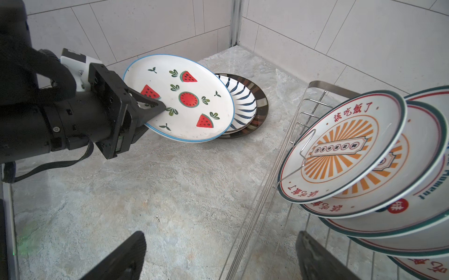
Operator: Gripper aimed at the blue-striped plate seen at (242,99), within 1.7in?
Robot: No
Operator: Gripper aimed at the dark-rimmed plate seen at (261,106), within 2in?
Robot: No
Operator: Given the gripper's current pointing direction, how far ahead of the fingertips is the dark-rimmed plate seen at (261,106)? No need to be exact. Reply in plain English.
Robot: The forward offset of the dark-rimmed plate seen at (261,106) from the gripper's fingertips along the approach axis is 13in.
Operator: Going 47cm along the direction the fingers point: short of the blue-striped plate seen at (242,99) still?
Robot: No
